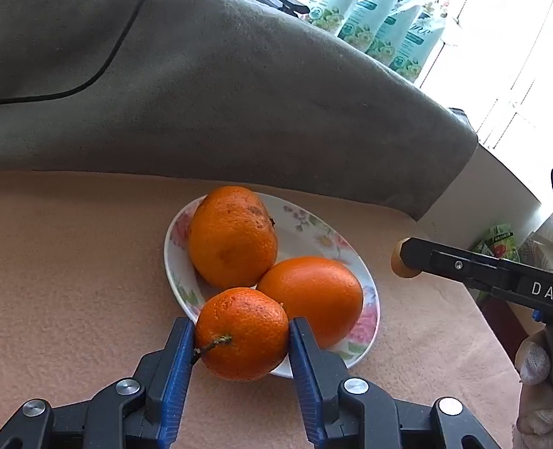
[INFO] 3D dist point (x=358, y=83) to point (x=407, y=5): 12 in
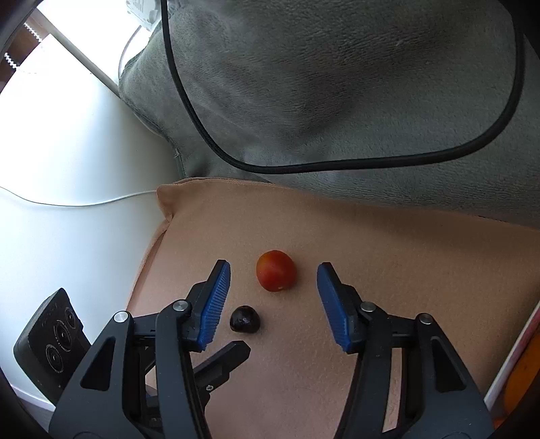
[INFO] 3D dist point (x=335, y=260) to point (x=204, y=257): 6 in
